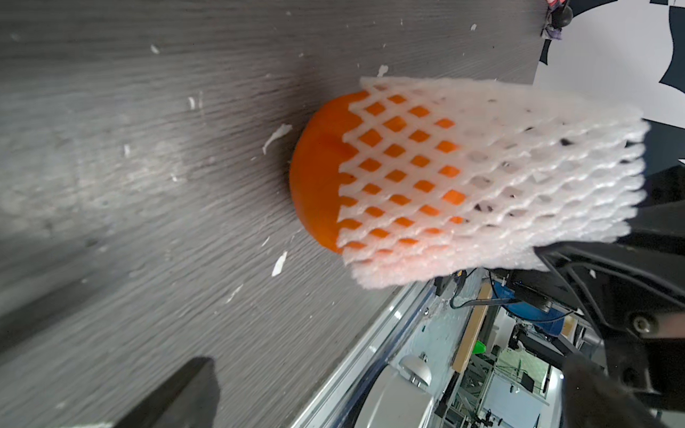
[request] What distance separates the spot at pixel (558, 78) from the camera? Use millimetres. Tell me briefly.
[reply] 599 millimetres.
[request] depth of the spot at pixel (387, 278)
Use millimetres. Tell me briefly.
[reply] 129 millimetres, roughly.
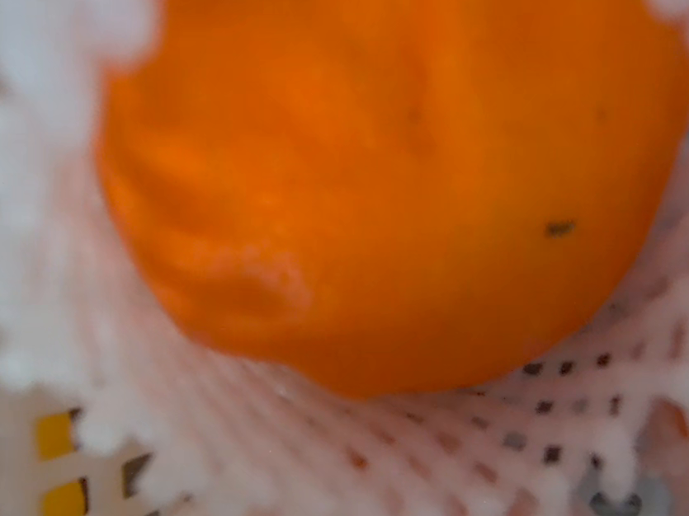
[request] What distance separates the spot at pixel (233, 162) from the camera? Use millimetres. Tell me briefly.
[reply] 56 millimetres.
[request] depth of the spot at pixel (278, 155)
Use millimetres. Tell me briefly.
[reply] 55 millimetres, roughly.
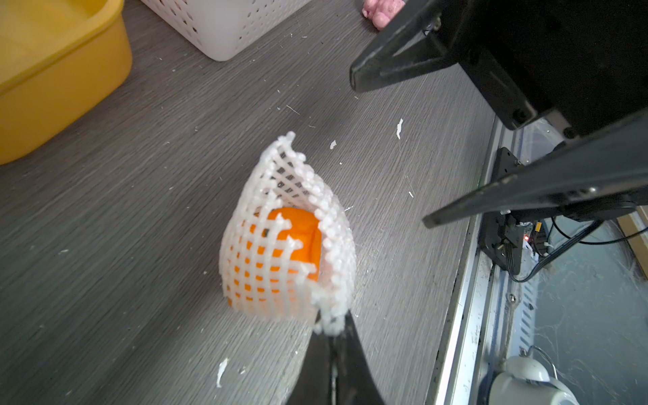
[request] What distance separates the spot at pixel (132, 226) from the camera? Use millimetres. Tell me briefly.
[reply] 161 millimetres.
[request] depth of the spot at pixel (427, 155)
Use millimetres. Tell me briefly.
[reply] 321 millimetres, roughly.
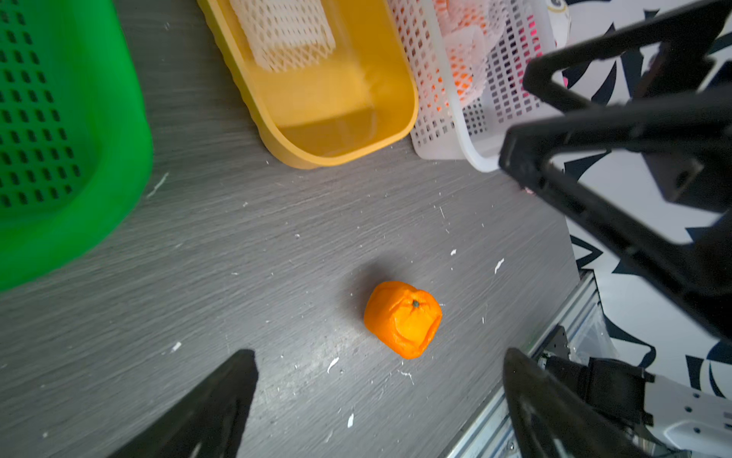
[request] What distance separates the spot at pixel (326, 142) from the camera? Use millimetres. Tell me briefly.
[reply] 270 millimetres.
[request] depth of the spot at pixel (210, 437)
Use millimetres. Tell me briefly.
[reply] 76 millimetres, roughly.
